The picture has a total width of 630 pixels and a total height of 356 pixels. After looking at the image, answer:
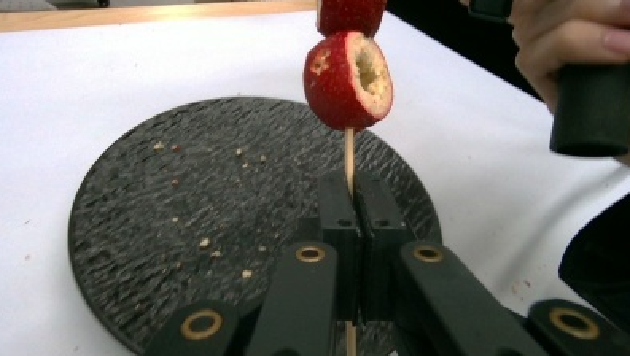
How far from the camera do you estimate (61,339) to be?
15.0 centimetres

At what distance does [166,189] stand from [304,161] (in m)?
0.096

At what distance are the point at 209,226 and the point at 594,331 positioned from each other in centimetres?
17.6

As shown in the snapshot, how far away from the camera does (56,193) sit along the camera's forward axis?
0.665 feet

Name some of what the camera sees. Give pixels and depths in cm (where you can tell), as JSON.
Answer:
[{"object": "plate", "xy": [174, 210], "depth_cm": 19.7}, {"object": "thin wooden skewer", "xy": [347, 151]}]

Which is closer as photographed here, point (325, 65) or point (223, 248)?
point (325, 65)

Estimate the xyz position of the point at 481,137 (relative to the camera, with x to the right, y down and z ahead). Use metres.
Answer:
(0.167, -0.041, 0.346)

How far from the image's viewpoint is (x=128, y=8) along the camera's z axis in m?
0.409

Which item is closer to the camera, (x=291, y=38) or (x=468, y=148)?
(x=468, y=148)

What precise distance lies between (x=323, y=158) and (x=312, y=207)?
0.157ft

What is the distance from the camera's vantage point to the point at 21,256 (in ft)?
0.566

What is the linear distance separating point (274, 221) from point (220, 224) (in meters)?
0.032

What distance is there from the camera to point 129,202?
0.189 metres

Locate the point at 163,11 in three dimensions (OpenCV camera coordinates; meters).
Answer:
(-0.184, -0.202, 0.414)

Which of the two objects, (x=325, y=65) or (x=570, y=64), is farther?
(x=570, y=64)

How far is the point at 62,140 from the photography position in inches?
9.15

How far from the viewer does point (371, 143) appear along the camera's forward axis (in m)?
0.265

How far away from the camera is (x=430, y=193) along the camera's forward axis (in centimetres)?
27.0
